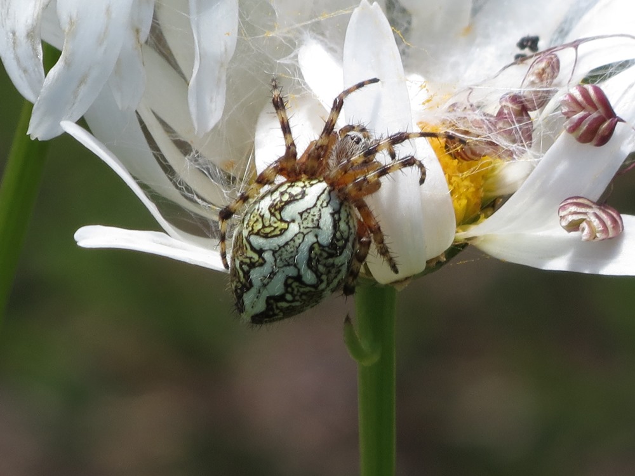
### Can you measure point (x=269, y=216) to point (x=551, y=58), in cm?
roughly 2.3 centimeters

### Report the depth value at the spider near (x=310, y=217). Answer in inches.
Roughly 3.6 inches.

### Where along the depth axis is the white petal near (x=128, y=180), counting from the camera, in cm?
About 8.2 centimeters.

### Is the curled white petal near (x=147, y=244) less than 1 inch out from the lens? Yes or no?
no

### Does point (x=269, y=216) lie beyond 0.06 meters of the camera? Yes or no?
yes

